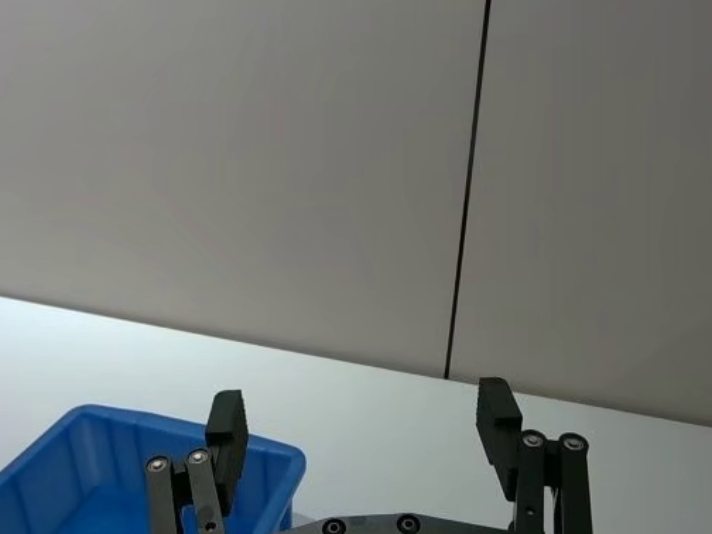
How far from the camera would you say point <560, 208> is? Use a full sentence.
Point <560, 208> has a depth from the camera of 487 millimetres.

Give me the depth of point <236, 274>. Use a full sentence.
Relative to the camera, point <236, 274> sits at a depth of 605 millimetres.

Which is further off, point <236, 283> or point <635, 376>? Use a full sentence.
Of the two, point <236, 283> and point <635, 376>, the farther is point <236, 283>.

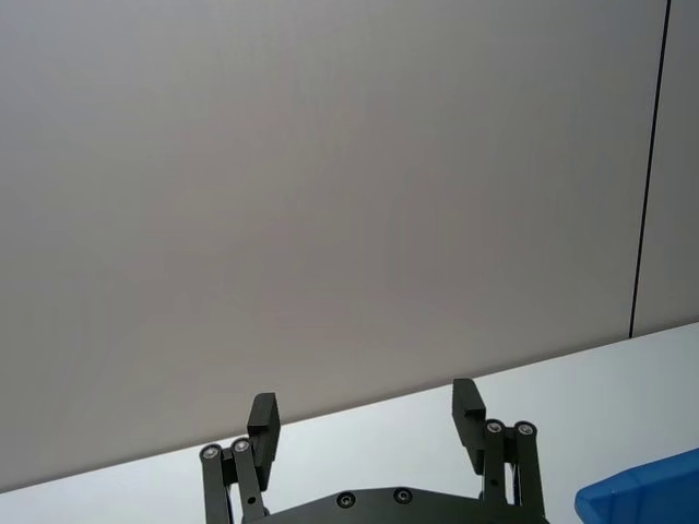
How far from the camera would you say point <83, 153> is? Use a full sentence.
Point <83, 153> has a depth from the camera of 390 millimetres.

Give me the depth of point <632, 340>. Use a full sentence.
Relative to the camera, point <632, 340> sits at a depth of 573 millimetres.

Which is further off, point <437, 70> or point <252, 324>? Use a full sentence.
Of the two, point <437, 70> and point <252, 324>, the farther is point <252, 324>.

